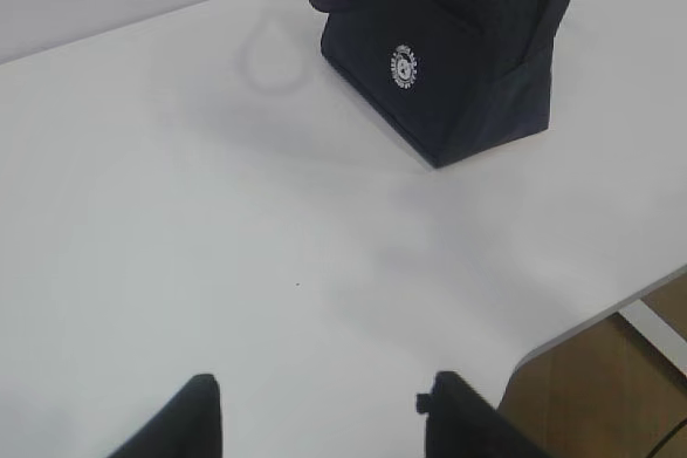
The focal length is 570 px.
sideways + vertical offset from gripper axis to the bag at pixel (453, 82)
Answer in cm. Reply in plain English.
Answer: Shift 10.6 cm to the right and 4.1 cm up.
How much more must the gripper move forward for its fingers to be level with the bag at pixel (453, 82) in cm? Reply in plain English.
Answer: About 37.5 cm, forward only.
